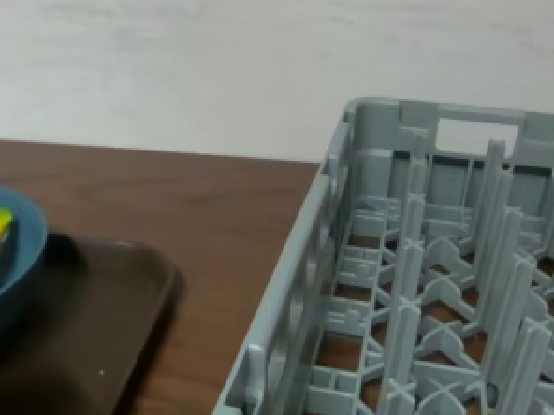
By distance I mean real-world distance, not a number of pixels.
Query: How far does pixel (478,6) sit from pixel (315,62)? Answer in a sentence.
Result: Pixel (478,6) lies at a distance from pixel (315,62) of about 14.8 cm.
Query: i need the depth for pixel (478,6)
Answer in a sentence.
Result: From where the picture was taken, pixel (478,6) is about 53.6 cm away.
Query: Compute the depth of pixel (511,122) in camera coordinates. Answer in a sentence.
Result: Relative to the camera, pixel (511,122) sits at a depth of 47.3 cm.
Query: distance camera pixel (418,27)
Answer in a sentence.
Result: In this image, the depth of pixel (418,27) is roughly 54.9 cm.
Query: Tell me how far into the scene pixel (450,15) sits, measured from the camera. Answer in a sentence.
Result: In this image, the depth of pixel (450,15) is roughly 54.2 cm.
